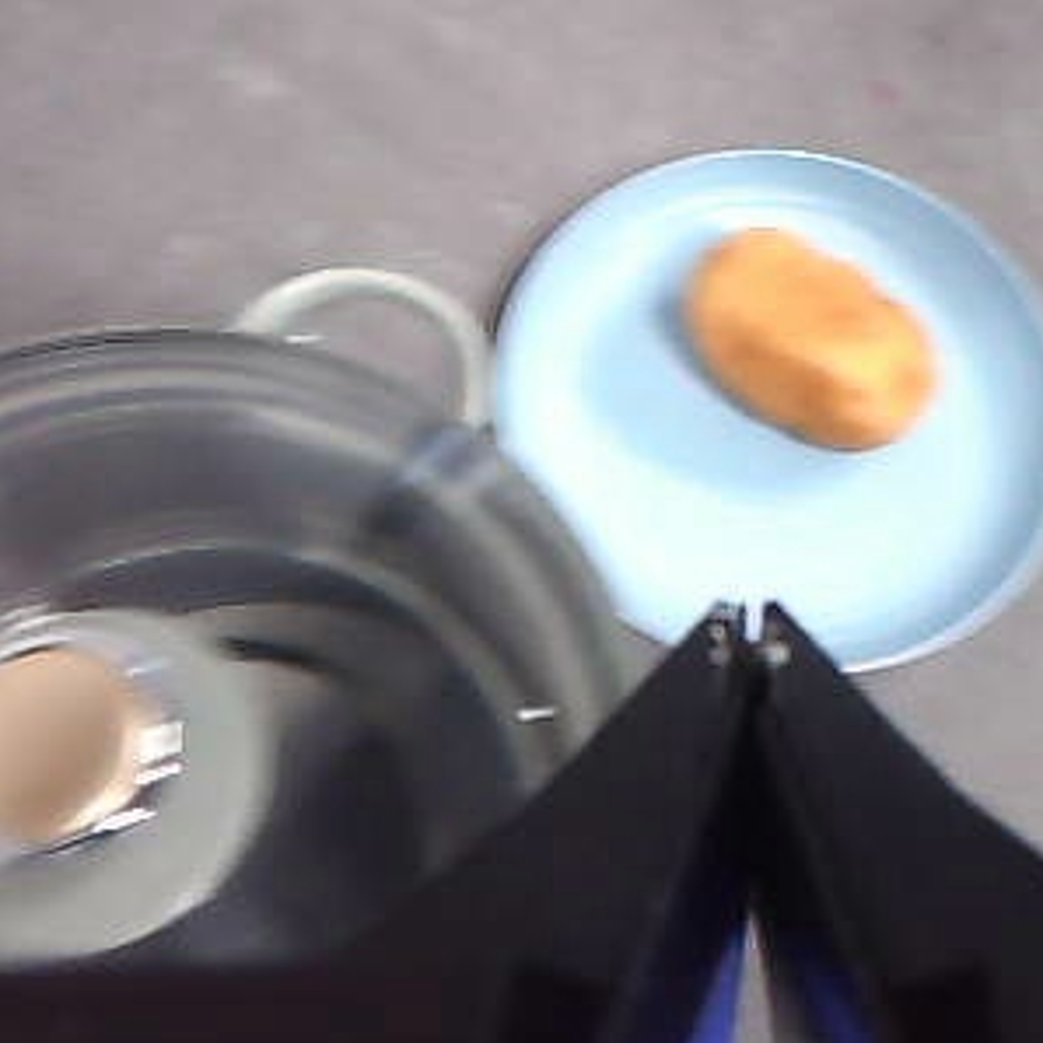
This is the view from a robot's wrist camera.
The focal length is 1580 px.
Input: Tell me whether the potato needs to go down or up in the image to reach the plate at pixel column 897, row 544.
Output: down
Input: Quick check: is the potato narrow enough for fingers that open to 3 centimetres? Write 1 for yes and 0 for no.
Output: 0
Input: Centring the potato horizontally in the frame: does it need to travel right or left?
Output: left
